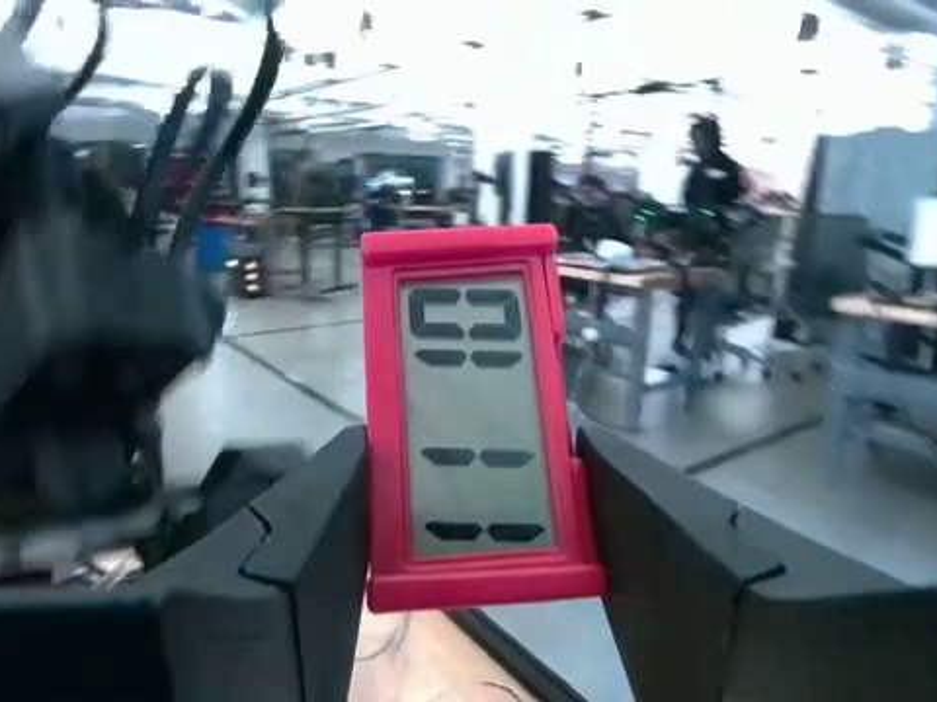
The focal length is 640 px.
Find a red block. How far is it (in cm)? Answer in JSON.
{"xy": [473, 422], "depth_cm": 10.1}
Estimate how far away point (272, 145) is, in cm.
549.5
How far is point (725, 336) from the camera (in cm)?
407.1
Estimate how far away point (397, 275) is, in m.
0.108
